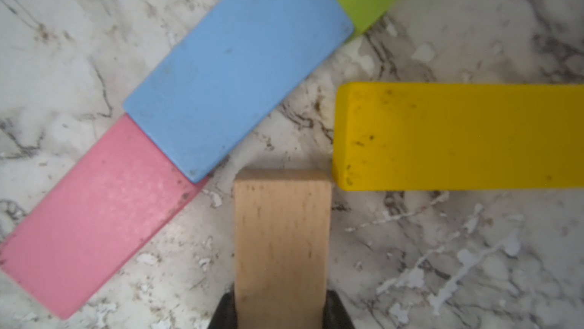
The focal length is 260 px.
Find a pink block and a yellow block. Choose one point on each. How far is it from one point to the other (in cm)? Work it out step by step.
Pink block: at (123, 192), depth ≈ 7.3 cm
Yellow block: at (419, 137), depth ≈ 7.5 cm
Difference in the image plane ≈ 8.7 cm
Depth difference = 7.5 - 7.3 = 0.2 cm
Distance = √(difference in the image plane² + depth difference²) = √(8.7² + 0.2²) = 8.7 cm
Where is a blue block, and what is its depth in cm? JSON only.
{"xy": [277, 24], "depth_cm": 6.7}
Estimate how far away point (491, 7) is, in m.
0.08
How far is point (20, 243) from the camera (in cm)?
7.4
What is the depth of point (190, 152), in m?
0.07
